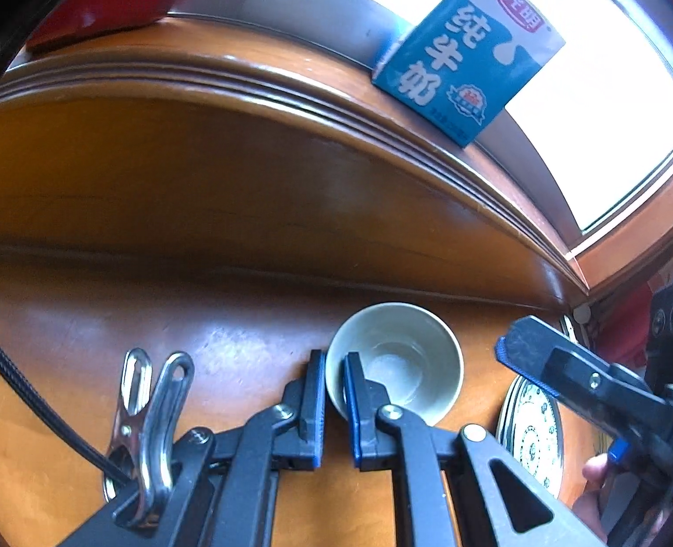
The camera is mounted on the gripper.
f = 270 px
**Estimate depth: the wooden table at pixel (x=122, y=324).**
8.7 centimetres.

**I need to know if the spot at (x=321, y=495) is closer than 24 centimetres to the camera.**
Yes.

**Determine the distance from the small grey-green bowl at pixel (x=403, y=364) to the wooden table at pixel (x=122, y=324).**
14.1 centimetres.

